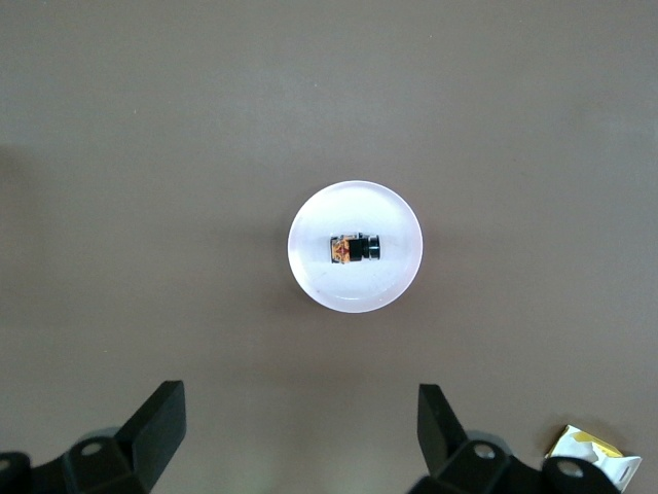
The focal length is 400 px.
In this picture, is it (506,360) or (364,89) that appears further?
(506,360)

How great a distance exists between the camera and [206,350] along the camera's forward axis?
0.593 metres

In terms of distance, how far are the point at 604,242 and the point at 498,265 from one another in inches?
6.14

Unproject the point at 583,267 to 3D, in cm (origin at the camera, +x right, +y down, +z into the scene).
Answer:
(36.7, 2.7, 57.6)

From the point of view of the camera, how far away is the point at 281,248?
1.849ft

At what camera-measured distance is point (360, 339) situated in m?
0.593

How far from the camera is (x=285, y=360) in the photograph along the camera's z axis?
598 mm

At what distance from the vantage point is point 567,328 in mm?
595

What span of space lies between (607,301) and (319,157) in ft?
1.555

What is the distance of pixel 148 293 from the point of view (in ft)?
1.882

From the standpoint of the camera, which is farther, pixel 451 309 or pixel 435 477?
pixel 451 309

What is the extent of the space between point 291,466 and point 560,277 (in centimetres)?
50.8

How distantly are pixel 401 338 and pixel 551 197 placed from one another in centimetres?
29.3

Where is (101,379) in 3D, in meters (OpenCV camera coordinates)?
(-0.350, 0.198, 0.600)

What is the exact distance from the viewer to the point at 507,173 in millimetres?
547

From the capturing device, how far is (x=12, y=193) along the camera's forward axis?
0.542 meters

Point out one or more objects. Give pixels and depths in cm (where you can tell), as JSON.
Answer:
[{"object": "yellow wrapper", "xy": [591, 456]}, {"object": "orange switch", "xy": [356, 248], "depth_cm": 53.5}, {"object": "small white plate", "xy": [356, 290], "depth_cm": 57.6}]

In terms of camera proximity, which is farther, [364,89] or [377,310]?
[377,310]
